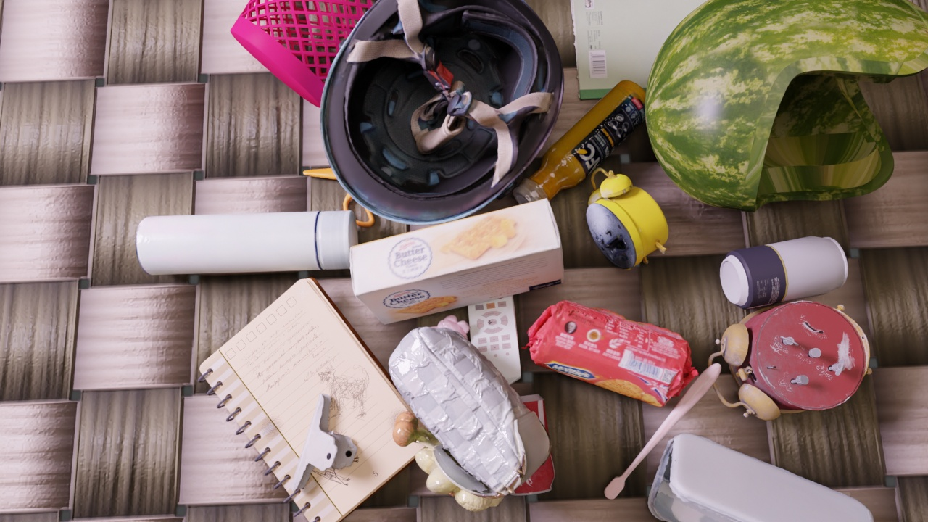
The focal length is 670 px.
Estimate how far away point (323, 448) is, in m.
0.66
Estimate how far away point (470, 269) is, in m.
0.66
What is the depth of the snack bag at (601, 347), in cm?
70.0
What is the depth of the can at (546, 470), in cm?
69.1
